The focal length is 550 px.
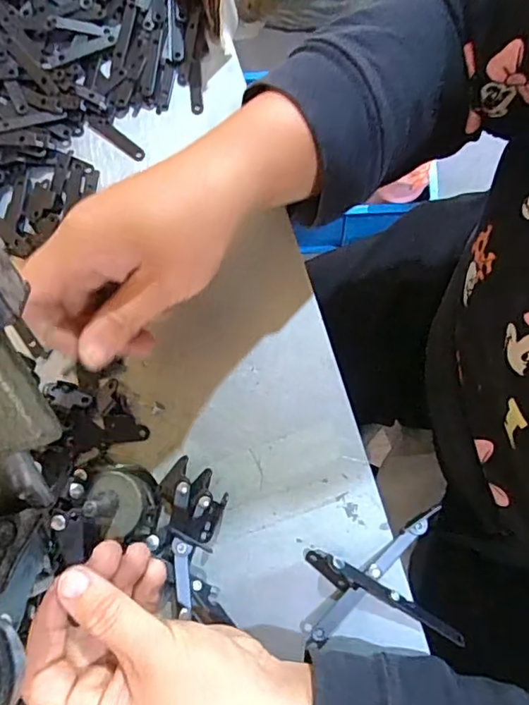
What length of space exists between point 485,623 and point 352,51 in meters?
0.45

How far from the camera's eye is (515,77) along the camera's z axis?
0.30 meters

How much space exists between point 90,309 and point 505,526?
12.76 inches

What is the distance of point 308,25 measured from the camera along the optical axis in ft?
4.22

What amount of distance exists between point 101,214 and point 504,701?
1.000 ft

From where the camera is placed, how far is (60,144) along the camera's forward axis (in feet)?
1.25

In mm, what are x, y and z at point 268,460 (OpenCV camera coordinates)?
(2, 65, 333)

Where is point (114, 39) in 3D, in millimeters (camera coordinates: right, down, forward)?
(-106, -222, 392)

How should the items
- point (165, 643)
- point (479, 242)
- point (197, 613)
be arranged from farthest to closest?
point (479, 242), point (197, 613), point (165, 643)

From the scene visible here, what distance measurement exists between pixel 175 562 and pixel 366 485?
0.391 ft

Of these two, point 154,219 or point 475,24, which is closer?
point 154,219

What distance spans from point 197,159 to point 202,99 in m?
0.14

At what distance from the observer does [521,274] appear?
0.31 meters

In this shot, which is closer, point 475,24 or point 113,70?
point 475,24

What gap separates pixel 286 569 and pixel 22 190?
0.30m

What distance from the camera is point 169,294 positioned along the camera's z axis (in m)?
0.27

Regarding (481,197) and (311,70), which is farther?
(481,197)

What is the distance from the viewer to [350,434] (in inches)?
13.17

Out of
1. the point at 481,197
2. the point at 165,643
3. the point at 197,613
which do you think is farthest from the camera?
the point at 481,197

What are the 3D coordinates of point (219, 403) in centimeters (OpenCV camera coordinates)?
(-2.7, 3.1, 33.9)

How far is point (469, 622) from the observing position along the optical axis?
0.47 m

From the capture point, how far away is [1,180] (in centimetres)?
37.7

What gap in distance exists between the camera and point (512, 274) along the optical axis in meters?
0.32
